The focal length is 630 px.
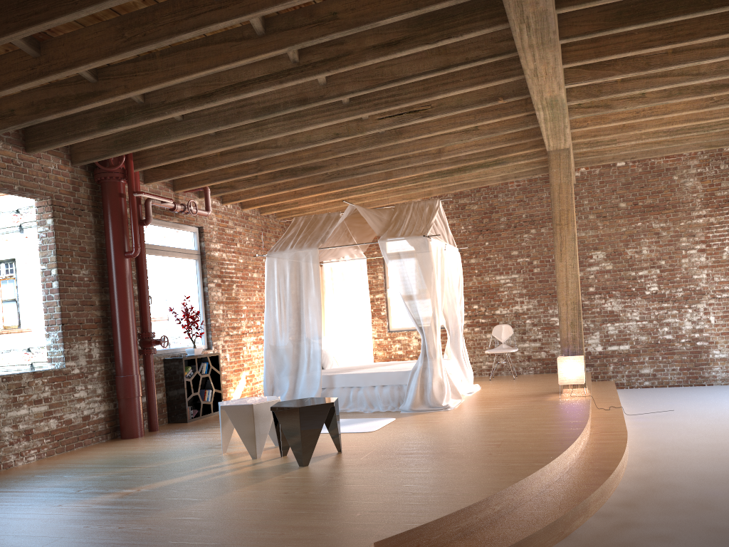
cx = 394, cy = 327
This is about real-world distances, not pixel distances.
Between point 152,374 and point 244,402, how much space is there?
8.11 feet

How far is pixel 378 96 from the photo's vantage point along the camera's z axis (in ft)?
21.1

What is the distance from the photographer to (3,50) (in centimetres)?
483

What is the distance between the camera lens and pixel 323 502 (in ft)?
13.2

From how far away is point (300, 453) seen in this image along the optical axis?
5.10m

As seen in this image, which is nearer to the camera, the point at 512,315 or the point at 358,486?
the point at 358,486

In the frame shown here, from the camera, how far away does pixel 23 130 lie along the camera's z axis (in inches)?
249

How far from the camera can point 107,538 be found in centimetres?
365

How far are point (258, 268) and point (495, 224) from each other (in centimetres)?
413

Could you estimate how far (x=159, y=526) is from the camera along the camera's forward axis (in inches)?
149

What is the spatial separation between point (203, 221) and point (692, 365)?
7.90 meters

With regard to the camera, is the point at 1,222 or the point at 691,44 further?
the point at 1,222

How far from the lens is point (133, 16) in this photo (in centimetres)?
452

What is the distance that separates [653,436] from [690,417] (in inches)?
48.9

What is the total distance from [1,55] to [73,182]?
213 centimetres

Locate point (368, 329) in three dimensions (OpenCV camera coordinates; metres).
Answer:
(-0.43, 0.02, 9.83)

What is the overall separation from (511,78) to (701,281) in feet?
18.5

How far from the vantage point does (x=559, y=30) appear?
17.5 feet

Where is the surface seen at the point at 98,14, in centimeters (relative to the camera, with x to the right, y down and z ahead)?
(-214, -225, 451)

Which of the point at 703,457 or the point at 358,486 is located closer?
the point at 358,486

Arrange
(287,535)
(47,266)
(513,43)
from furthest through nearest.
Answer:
(47,266) → (513,43) → (287,535)

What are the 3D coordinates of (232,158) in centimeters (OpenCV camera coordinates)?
(-199, -206, 763)

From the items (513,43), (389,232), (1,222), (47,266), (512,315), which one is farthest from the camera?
(1,222)
